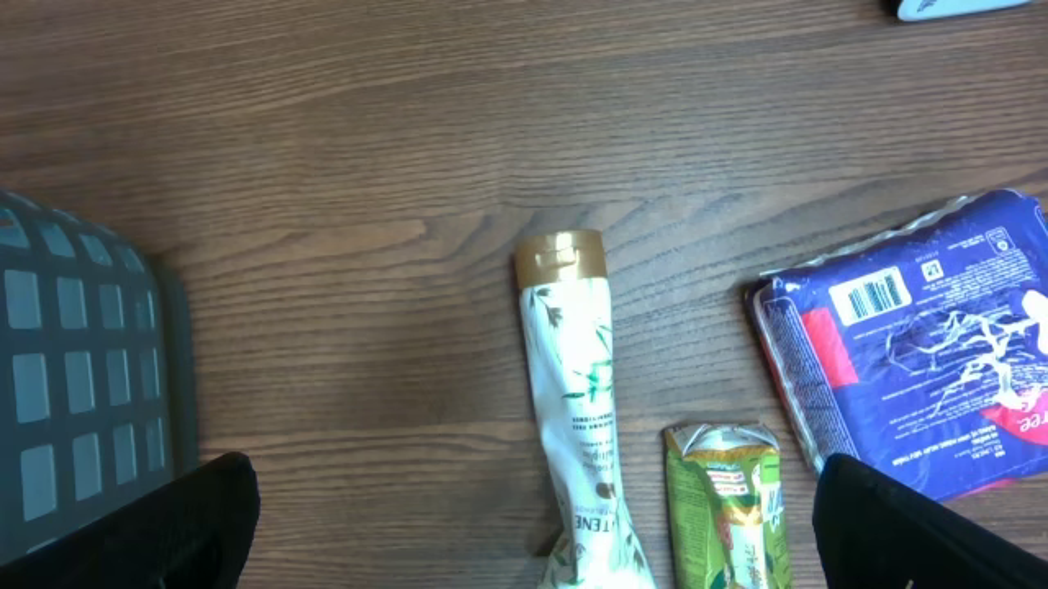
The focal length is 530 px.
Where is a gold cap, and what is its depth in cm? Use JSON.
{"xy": [559, 256], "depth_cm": 26.8}
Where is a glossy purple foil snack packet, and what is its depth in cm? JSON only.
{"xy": [901, 324], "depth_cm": 24.3}
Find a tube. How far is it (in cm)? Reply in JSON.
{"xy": [598, 558], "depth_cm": 24.8}
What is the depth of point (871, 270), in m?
0.25
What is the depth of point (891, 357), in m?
0.24
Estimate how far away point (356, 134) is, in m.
0.33
